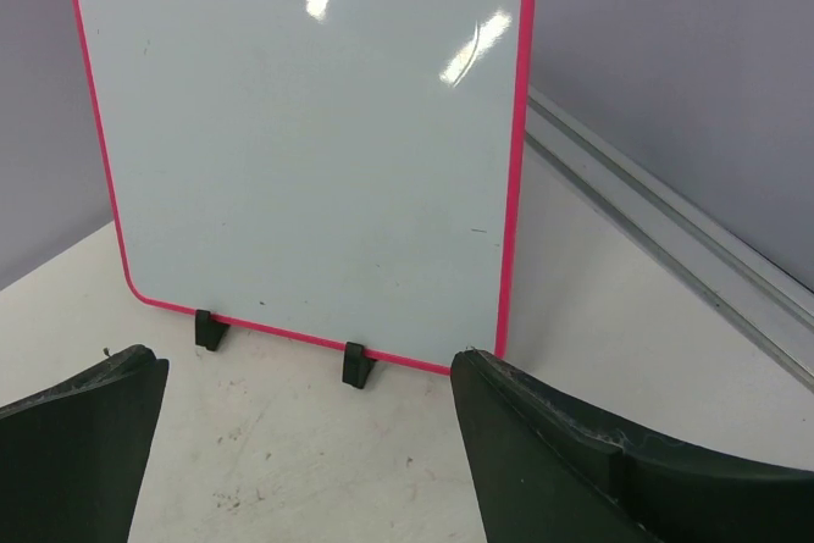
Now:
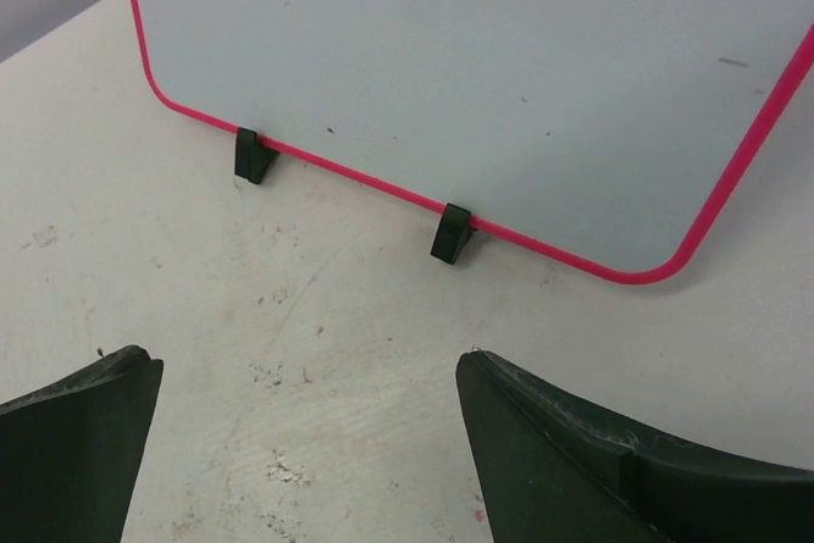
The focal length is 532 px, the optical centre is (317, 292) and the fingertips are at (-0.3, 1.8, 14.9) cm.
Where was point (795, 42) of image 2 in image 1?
[502, 217]
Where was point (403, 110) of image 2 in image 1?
[308, 282]
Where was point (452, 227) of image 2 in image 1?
[353, 359]
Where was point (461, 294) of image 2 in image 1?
[371, 410]
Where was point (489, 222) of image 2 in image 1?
[379, 351]
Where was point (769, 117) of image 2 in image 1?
[508, 260]
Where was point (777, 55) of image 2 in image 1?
[497, 224]
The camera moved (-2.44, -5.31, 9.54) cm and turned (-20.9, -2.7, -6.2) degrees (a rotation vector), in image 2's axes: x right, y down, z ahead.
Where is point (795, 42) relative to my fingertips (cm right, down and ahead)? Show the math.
Match in image 1: (502, 217)
Lens distortion: small
Without the rotation = (502, 217) rotated by (20.9, 2.7, 6.2) degrees = (576, 21)
Shift in x = 576 − 795 = -219 px
Pixels from centre = 576 − 317 = 259 px
Depth = (focal length × move right − pixels from centre × move ahead) ÷ shift = (532 × (-2.44) − 259 × 9.54) ÷ (-219) = (-1298.08 − 2470.86) ÷ (-219) = -3768.94 ÷ (-219) = 17.2 cm
Right of the camera ≈ 15.7 cm
Down from the camera ≈ -8.2 cm
From the fingertips = (right, down, depth) − fingertips = (15.7, -8.2, 17.2) − (-0.3, 1.8, 14.9) = (16.0, -10.0, 2.3) cm
Would closing now pinch that exact spot? no
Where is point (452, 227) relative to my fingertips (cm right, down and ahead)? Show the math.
Match in image 1: (353, 359)
Lens distortion: small
Without the rotation = (353, 359) rotated by (20.9, 2.7, 6.2) degrees = (383, 167)
Shift in x = 383 − 452 = -69 px
Pixels from centre = 383 − 317 = 66 px
Depth = (focal length × move right − pixels from centre × move ahead) ÷ shift = (532 × (-2.44) − 66 × 9.54) ÷ (-69) = (-1298.08 − 629.64) ÷ (-69) = -1927.72 ÷ (-69) = 27.9 cm
Right of the camera = (x − centre x) × depth ÷ focal length = (452 − 317) × 27.9 ÷ 532 = 7.1 cm
Down from the camera = (y − centre y) × depth ÷ focal length = (227 − 292) × 27.9 ÷ 532 = -3.4 cm
From the fingertips = (right, down, depth) − fingertips = (7.1, -3.4, 27.9) − (-0.3, 1.8, 14.9) = (7.4, -5.2, 13.0) cm
Would closing now pinch that exact spot? no
